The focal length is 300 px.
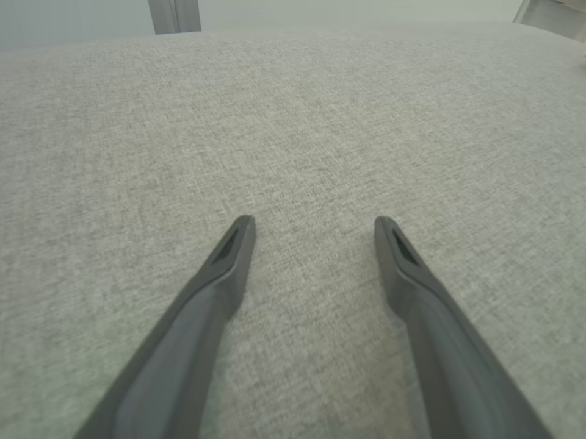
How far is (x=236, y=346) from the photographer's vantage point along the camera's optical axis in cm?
8.0

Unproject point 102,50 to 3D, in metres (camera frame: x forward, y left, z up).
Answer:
(0.193, 0.127, 0.113)

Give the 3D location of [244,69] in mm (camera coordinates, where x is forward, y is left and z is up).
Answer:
(180, 30, 93)

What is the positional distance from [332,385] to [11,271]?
98mm

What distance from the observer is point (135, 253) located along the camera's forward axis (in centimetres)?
9.4

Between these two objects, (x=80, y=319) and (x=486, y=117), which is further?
(x=486, y=117)

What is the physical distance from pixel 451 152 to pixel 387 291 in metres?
0.087

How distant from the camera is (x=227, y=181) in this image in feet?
0.382

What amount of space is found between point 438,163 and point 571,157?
8.1 centimetres

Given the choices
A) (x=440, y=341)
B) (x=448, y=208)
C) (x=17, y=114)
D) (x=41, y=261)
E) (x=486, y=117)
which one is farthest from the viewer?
(x=486, y=117)

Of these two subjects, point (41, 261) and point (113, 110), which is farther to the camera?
point (113, 110)

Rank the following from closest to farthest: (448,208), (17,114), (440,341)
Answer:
(440,341)
(448,208)
(17,114)

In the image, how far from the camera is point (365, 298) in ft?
0.295

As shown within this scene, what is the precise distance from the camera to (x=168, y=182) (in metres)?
0.114

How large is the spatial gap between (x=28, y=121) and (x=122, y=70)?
6.2 centimetres

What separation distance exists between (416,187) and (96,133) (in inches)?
5.51

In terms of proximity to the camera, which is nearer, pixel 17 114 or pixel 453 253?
pixel 453 253

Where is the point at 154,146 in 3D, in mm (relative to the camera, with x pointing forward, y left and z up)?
(127, 58, 32)

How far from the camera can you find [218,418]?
0.230ft

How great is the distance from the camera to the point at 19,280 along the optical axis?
3.39 inches

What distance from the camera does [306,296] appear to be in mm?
89

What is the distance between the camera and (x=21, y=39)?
40.3cm

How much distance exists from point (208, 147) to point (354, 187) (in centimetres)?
6.5
